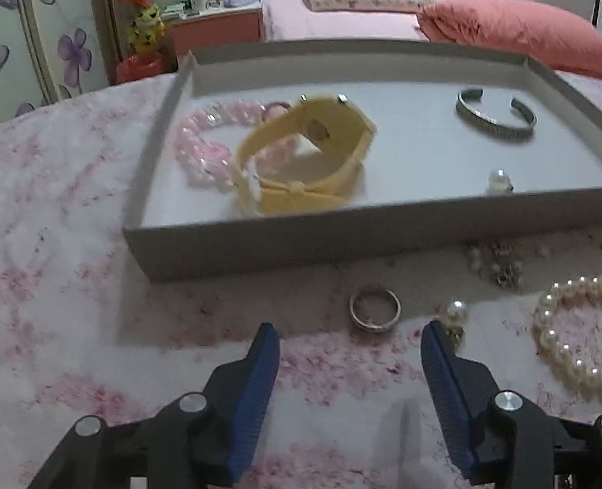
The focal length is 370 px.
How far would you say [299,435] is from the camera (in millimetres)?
116

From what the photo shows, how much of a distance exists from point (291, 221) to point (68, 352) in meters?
0.12

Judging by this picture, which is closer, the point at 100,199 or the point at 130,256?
the point at 130,256

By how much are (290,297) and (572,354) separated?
0.12 metres

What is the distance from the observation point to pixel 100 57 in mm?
1559

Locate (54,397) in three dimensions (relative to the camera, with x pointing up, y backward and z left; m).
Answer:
(-0.064, -0.123, 0.109)

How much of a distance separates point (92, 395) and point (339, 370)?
102 mm

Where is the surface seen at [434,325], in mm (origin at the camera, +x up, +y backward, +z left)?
(-26, -109, -41)

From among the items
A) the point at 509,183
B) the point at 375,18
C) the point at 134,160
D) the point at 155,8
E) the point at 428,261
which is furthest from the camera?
the point at 155,8

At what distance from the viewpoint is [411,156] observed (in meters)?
0.21

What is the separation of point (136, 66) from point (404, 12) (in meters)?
1.32

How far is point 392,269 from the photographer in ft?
0.53

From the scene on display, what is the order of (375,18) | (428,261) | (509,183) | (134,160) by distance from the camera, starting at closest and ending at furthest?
(428,261) < (509,183) < (134,160) < (375,18)

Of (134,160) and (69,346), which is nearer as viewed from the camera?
(69,346)

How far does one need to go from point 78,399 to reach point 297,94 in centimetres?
24.7

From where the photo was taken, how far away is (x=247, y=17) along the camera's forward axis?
1.52 meters

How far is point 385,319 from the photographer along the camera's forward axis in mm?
145

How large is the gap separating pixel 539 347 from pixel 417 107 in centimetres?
19.4

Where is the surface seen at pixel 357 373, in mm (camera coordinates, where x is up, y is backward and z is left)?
(-48, -130, -20)

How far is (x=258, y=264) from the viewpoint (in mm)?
157

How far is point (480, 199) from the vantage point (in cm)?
14.1

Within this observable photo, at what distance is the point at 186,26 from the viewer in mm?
1504
